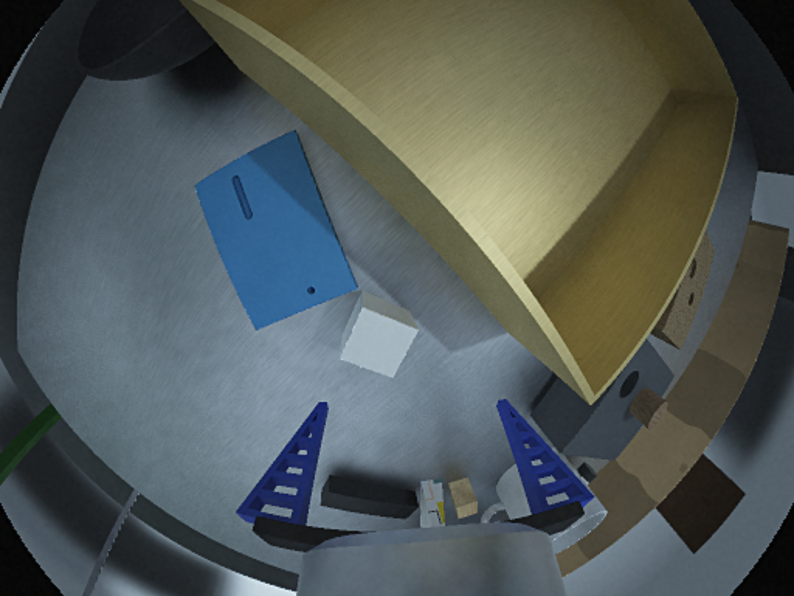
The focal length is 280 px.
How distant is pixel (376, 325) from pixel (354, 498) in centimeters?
17.8 centimetres
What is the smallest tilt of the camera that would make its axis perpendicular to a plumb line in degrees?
72 deg
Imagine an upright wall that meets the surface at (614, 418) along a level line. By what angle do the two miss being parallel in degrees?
90 deg
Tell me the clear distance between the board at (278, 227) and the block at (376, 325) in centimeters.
0.4 centimetres
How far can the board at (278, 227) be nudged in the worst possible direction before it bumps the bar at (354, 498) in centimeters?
15.4 centimetres
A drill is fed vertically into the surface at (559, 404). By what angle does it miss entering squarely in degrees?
90 deg
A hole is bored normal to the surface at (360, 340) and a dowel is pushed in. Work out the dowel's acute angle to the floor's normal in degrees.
0 deg
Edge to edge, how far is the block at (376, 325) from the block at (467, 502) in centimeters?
17.3 centimetres
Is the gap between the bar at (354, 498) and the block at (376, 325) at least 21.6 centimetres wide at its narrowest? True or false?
False
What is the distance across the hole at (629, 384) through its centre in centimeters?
2.6 centimetres
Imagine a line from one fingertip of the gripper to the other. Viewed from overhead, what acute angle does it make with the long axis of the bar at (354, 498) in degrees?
25 deg
